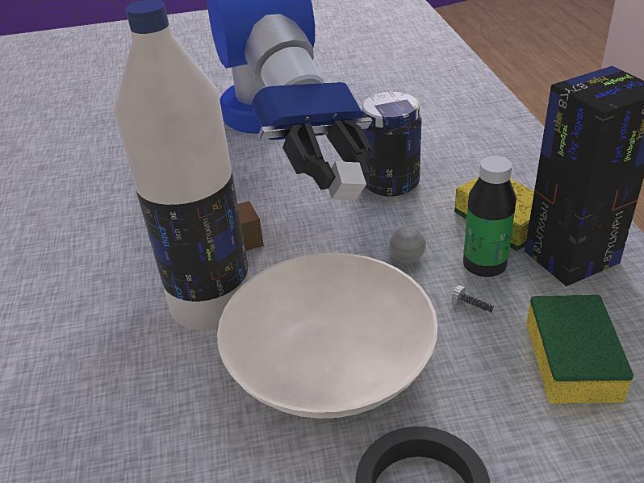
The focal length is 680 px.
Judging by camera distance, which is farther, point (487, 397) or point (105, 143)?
point (105, 143)

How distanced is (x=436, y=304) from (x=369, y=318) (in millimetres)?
74

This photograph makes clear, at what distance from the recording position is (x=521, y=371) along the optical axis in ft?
2.013

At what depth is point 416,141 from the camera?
803 millimetres

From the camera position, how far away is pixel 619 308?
2.189ft

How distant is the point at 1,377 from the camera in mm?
647

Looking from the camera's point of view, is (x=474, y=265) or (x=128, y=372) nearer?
(x=128, y=372)

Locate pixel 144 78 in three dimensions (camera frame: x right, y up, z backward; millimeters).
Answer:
(-138, 127, -529)

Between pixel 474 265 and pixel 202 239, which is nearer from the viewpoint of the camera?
pixel 202 239

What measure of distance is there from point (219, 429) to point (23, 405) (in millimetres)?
188

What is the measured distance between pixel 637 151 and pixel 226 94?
1.971 feet

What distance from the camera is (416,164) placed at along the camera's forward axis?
822 millimetres

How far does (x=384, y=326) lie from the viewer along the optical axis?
65.4cm

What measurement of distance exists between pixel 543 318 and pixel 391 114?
0.968 feet

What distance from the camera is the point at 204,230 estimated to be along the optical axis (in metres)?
0.606

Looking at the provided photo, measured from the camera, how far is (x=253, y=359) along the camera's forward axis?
625mm

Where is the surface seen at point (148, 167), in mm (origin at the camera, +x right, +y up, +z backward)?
(-145, 62, -563)
